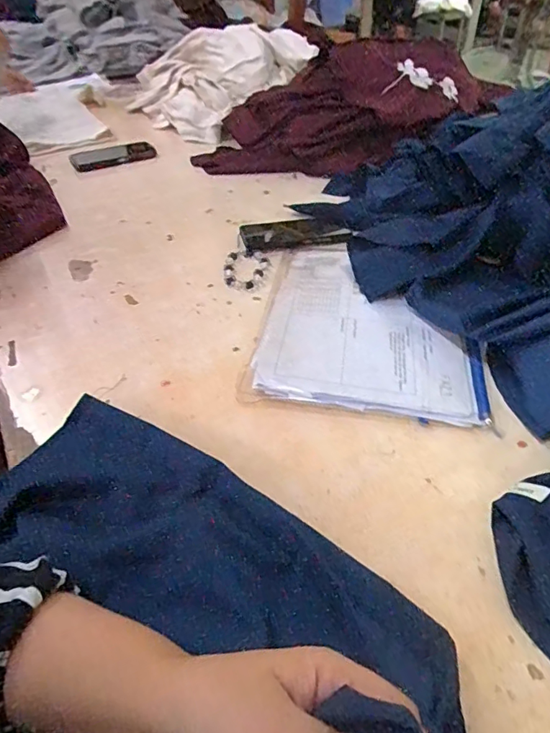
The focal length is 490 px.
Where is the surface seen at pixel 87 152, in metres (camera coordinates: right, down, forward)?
(-0.402, -0.457, 1.044)

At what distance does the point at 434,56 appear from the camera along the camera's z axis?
3.763 feet

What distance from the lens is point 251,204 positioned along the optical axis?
2.738 feet

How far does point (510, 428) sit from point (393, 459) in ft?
0.39

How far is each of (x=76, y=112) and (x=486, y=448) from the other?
1.33m

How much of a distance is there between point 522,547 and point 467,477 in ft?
0.25

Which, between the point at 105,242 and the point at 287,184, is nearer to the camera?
the point at 105,242

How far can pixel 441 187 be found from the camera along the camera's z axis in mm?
679

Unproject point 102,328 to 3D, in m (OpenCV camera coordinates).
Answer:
(-0.214, -0.047, 0.603)

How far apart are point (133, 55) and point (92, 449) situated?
1.66 metres

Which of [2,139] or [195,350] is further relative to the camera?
[2,139]

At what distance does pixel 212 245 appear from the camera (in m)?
0.76

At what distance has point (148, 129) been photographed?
119.5cm

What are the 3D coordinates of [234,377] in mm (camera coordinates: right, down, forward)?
(-43, 12, 513)

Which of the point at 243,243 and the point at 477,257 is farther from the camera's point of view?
the point at 243,243

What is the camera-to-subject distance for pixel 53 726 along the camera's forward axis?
0.25 m

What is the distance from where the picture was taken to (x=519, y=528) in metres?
0.36

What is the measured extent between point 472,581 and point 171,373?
13.69 inches

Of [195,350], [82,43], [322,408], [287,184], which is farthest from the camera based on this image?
[82,43]

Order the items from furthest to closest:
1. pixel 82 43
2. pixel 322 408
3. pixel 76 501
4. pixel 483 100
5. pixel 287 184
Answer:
pixel 82 43
pixel 483 100
pixel 287 184
pixel 322 408
pixel 76 501

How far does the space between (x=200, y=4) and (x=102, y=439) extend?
8.345 feet

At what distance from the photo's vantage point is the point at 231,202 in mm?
848

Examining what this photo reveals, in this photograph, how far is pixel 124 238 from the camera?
789mm
